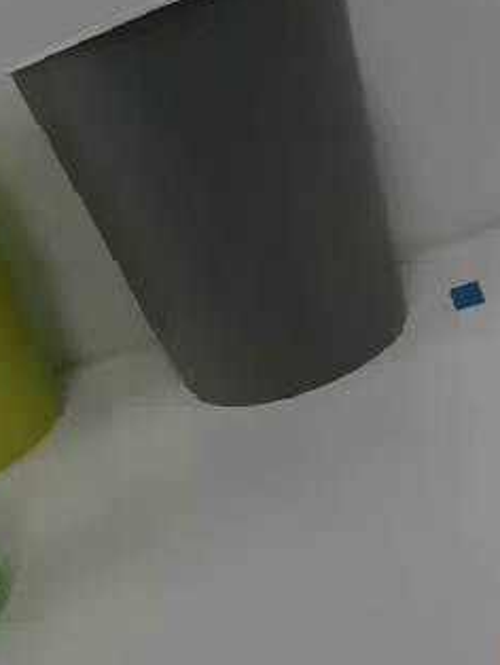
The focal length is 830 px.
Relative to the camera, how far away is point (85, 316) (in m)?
0.69

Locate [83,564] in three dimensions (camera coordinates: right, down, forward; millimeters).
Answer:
(-86, 120, 417)

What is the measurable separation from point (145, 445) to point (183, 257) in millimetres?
125

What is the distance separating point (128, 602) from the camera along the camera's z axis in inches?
14.73

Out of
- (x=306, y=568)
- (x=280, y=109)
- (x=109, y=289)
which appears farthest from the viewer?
(x=109, y=289)

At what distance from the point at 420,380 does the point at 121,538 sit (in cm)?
18.8

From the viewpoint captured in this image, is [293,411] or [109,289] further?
[109,289]

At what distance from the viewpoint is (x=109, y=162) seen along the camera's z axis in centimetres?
45.6

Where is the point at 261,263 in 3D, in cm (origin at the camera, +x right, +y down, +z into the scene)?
(0.6, -3.8, 47.4)

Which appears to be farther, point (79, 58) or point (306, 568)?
point (79, 58)

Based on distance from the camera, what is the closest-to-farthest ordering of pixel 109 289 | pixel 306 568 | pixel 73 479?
pixel 306 568, pixel 73 479, pixel 109 289

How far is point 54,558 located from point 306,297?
0.20 metres

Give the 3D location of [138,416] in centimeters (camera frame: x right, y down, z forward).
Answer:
(-7.6, 5.8, 56.4)

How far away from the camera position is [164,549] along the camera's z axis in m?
0.41

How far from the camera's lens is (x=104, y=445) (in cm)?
54.0

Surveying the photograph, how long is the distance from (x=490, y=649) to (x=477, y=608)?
2.0 centimetres

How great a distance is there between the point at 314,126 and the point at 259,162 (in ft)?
0.12

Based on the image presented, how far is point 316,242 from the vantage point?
479 mm

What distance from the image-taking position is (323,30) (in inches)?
17.93

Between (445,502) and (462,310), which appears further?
(462,310)

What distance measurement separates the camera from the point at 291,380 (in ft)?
1.66

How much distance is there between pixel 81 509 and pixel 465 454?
0.22 metres

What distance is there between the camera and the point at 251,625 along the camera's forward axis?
33.1cm
